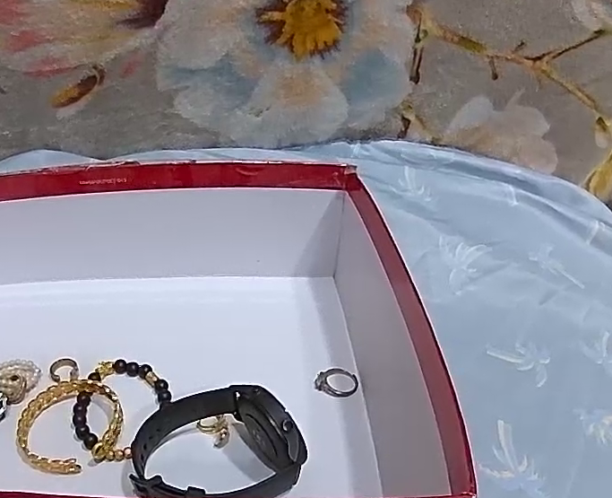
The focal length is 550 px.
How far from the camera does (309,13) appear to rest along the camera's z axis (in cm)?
42.9

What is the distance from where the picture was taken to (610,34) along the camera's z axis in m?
0.45

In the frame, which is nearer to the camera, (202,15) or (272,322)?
(272,322)

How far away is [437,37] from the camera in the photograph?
0.46 m

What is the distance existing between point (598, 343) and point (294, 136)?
31.5 cm

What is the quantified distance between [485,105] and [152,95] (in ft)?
1.00

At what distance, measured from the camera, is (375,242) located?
0.31 meters

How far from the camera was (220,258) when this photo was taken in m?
0.39

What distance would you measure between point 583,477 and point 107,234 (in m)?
0.35

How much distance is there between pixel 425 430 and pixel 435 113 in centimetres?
37.1

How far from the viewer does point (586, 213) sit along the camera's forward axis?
0.49 metres

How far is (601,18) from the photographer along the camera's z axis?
1.433 feet

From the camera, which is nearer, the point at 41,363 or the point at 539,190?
the point at 41,363

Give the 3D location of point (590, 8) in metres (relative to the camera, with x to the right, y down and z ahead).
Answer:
(0.267, -0.235, 0.431)

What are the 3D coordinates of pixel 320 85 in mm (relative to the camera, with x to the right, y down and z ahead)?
(17, -145, 480)

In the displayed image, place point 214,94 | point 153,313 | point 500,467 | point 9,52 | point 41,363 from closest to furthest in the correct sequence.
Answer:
point 500,467
point 41,363
point 153,313
point 9,52
point 214,94

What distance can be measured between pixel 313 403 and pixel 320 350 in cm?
4.5

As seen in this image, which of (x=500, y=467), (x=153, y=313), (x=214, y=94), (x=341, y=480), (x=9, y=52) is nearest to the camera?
(x=341, y=480)

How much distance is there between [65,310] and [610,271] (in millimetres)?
453

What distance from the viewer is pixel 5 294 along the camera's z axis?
36.4cm

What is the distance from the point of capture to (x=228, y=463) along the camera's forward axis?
0.865ft

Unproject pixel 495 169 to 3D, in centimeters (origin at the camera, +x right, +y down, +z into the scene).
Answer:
(18.5, -8.4, 52.0)
